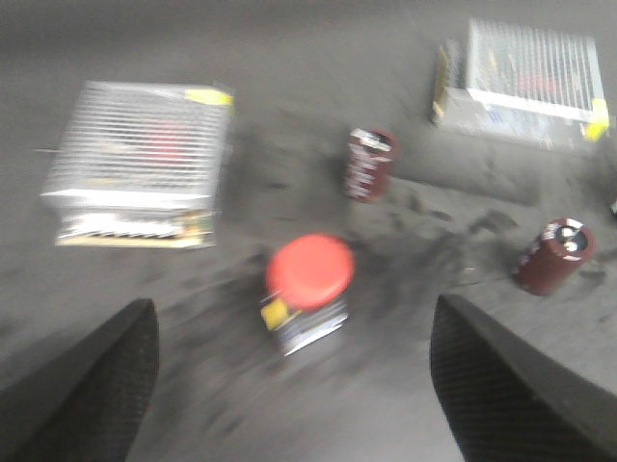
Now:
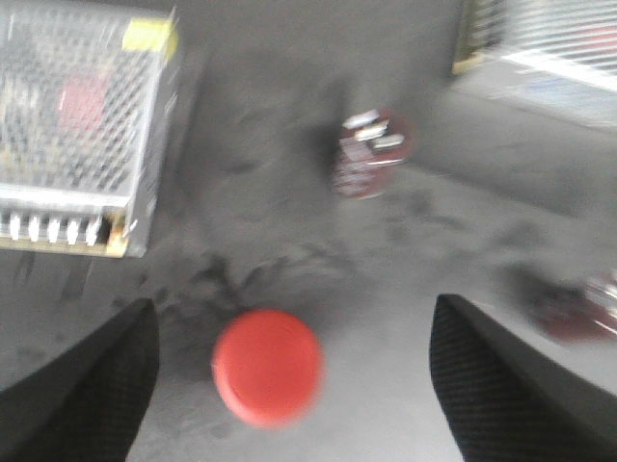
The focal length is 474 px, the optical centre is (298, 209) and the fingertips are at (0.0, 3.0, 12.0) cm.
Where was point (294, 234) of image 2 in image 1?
[319, 227]
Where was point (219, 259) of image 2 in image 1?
[265, 247]
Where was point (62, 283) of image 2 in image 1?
[153, 268]
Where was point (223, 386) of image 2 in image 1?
[286, 277]
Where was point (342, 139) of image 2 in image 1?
[348, 143]
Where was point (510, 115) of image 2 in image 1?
[476, 142]
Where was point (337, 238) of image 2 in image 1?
[352, 229]
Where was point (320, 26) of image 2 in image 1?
[328, 92]
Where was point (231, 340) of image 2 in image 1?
[288, 252]
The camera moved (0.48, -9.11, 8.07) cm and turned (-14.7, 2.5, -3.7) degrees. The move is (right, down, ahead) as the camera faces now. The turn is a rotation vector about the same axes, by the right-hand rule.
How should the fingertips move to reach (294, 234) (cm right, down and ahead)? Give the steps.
Match in image 1: (319, 227)
Lens distortion: small
Corrected for the turn = (319, 227) rotated by (14.7, -2.5, 3.7) degrees = (301, 104)
Shift in y = 104 - 234 = -130 px
Pixels from centre = 104 - 209 = -105 px
Depth = (focal length * move down - pixels from centre * move ahead) / shift = (474 * (-9.11) - (-105) * 8.07) / (-130) = (-4318.14 - (-847.35)) / (-130) = -3470.79 / (-130) = 26.7 cm
Right of the camera = (x - centre x) * depth / focal length = (294 - 298) * 26.7 / 474 = -0.2 cm
Down from the camera = (y - centre y) * depth / focal length = (234 - 209) * 26.7 / 474 = 1.4 cm
From the fingertips = (right, down, depth) - fingertips = (-0.2, 1.4, 26.7) - (0.0, 3.0, 12.0) = (-0.2, -1.6, 14.7) cm
Would the fingertips close on that exact spot? no
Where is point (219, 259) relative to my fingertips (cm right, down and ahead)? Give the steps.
Match in image 1: (265, 247)
Lens distortion: small
Corrected for the turn = (265, 247) rotated by (14.7, -2.5, 3.7) degrees = (245, 121)
Shift in y = 121 - 259 = -138 px
Pixels from centre = 121 - 209 = -88 px
Depth = (focal length * move down - pixels from centre * move ahead) / shift = (474 * (-9.11) - (-88) * 8.07) / (-138) = (-4318.14 - (-710.16)) / (-138) = -3607.98 / (-138) = 26.1 cm
Right of the camera = (x - centre x) * depth / focal length = (219 - 298) * 26.1 / 474 = -4.4 cm
Down from the camera = (y - centre y) * depth / focal length = (259 - 209) * 26.1 / 474 = 2.8 cm
From the fingertips = (right, down, depth) - fingertips = (-4.4, 2.8, 26.1) - (0.0, 3.0, 12.0) = (-4.4, -0.2, 14.1) cm
Would the fingertips close on that exact spot? no
